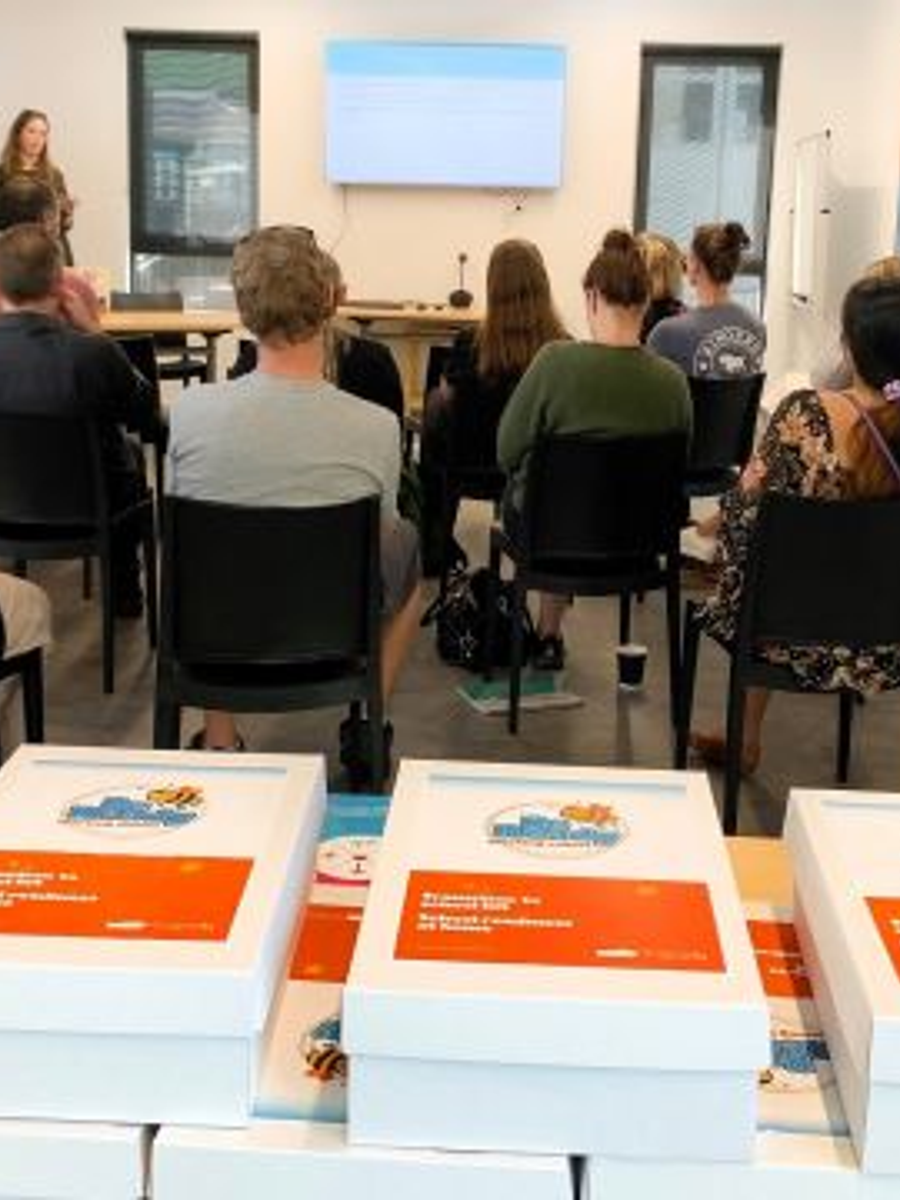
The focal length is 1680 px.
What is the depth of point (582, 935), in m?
0.940
